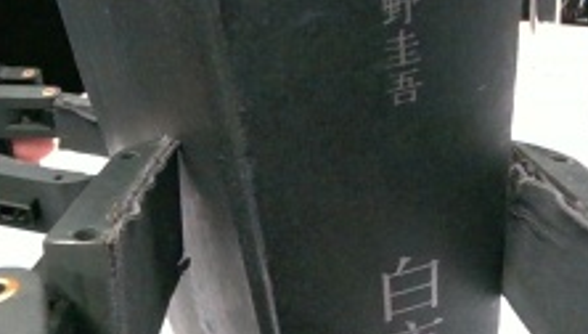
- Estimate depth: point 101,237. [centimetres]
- approx. 6.8 centimetres
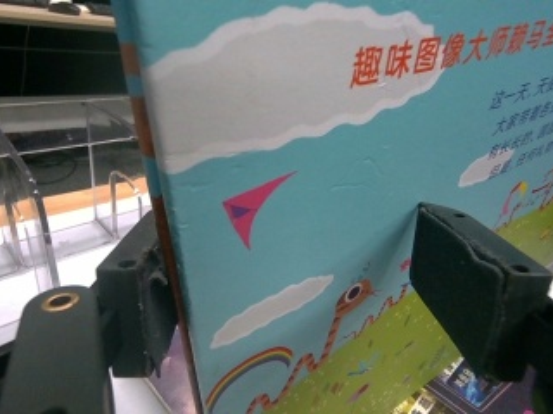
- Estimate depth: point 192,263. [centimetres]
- approx. 6.6 centimetres
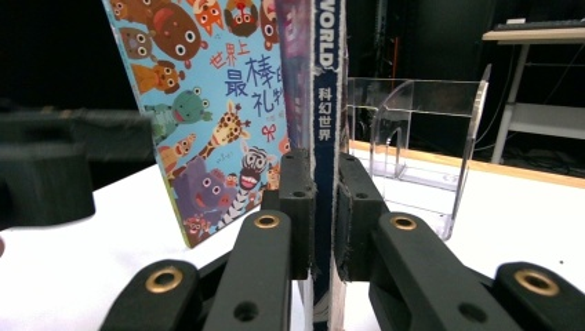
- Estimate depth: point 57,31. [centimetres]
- approx. 75.4 centimetres
